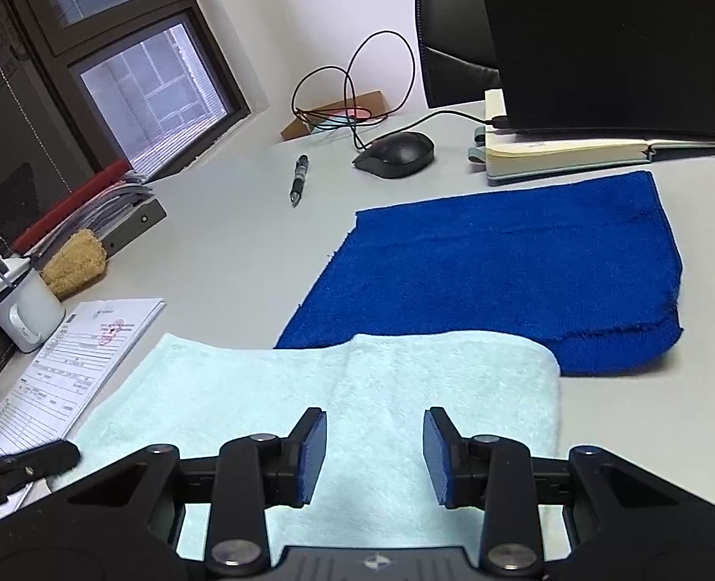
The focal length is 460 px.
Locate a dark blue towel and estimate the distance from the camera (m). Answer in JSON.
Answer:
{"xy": [502, 265], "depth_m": 0.287}

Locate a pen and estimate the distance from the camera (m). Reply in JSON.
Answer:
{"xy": [300, 177], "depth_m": 0.550}

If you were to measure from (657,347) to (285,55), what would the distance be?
191.4cm

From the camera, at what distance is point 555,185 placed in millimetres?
327

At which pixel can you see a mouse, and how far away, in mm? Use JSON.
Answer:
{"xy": [396, 152], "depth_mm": 466}

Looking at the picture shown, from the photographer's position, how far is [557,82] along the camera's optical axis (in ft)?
1.073

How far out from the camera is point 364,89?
5.813ft

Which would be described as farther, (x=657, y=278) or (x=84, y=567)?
(x=657, y=278)

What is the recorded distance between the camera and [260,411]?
0.259 metres

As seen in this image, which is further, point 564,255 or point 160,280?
point 160,280

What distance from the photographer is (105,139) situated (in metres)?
1.203

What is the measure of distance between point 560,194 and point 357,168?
0.263m

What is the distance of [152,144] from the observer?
139.6 cm

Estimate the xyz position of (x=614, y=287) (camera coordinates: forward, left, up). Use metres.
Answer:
(0.233, -0.143, 0.003)

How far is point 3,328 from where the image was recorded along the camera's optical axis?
0.494 metres

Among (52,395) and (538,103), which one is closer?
(538,103)

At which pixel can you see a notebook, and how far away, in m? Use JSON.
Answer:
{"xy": [565, 152], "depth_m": 0.342}

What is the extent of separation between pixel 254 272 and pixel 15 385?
356 millimetres

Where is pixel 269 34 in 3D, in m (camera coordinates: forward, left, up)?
(1.698, 0.365, 1.052)

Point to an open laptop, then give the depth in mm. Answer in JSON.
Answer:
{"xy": [659, 15], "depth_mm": 252}

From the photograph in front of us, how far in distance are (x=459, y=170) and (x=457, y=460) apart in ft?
1.215

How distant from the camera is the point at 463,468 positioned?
93 mm
